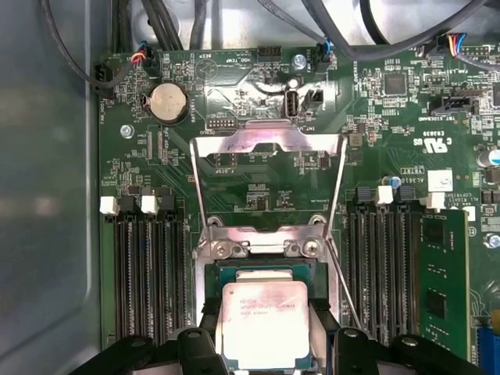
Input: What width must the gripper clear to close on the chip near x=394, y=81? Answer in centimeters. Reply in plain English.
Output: The physical width of the chip near x=394, y=81 comes out to 1.1 centimeters.
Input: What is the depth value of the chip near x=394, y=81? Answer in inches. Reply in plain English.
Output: From the viewpoint of this photo, the chip near x=394, y=81 is 6.6 inches away.
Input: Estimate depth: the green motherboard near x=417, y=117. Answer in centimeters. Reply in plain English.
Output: The estimated depth of the green motherboard near x=417, y=117 from the camera is 16.6 centimeters.
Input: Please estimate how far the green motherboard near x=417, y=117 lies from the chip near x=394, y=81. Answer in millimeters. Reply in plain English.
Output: The distance separating the green motherboard near x=417, y=117 and the chip near x=394, y=81 is roughly 23 millimeters.
